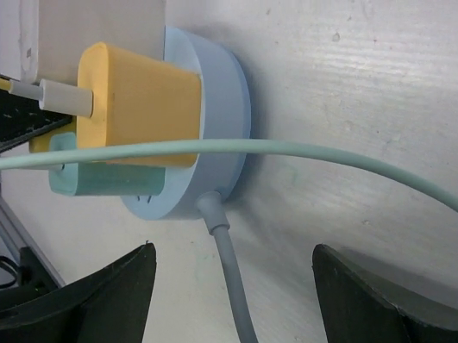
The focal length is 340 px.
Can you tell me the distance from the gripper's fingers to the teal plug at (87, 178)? Approximately 69 mm
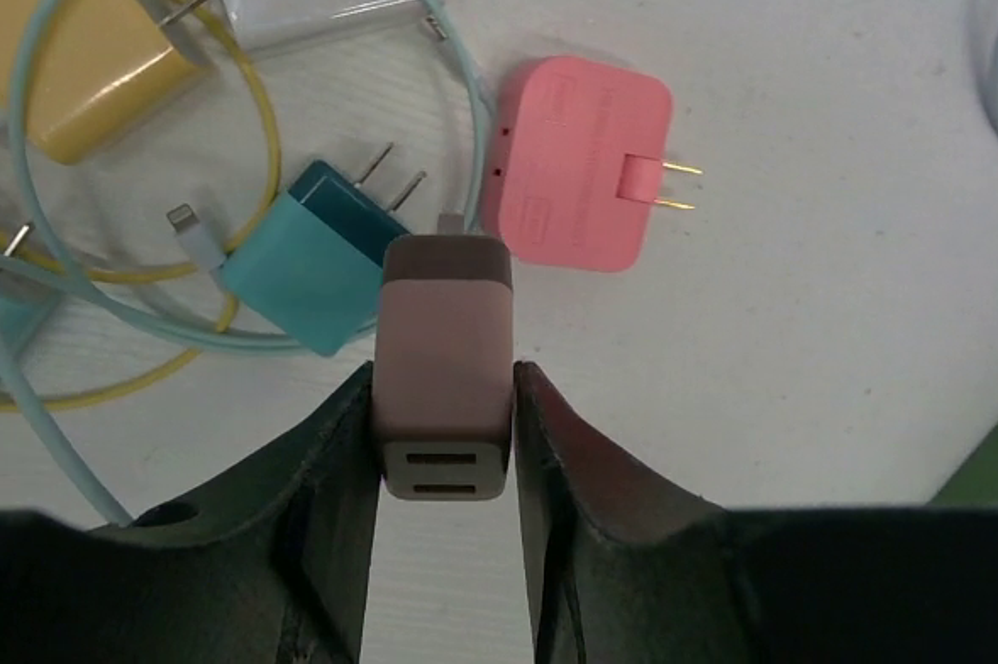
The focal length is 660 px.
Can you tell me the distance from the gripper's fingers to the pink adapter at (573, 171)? Approximately 86 mm
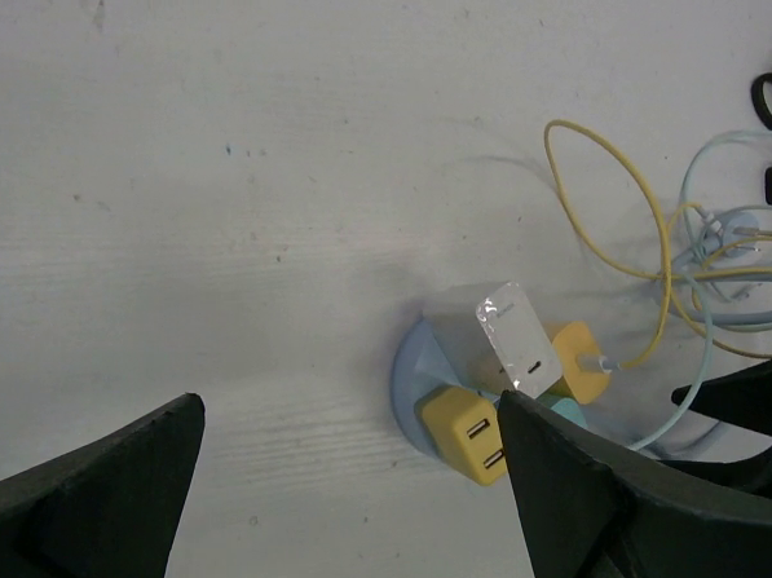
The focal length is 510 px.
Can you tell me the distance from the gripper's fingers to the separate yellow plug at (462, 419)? Approximately 107 mm
